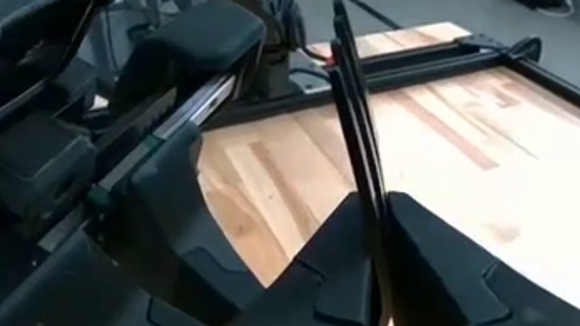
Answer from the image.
Q1. Checking: how far is the spot at (458, 0) from the spot at (199, 311) (cm)?
A1. 386.1 centimeters

Q2. Report the depth value at the spot at (313, 261). Give it in cm.
A2. 7.6 centimeters

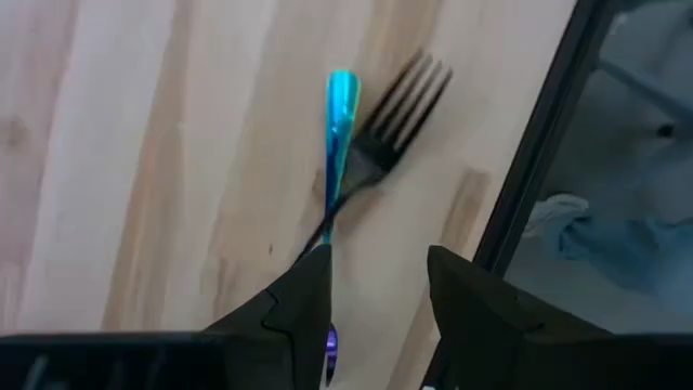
Q3. Checking: how far is the spot at (481, 369) from the spot at (526, 259) (cm)?
A3. 15.2 centimeters

Q4. Report the depth value at the spot at (585, 42). Give it in cm.
A4. 17.5 centimeters

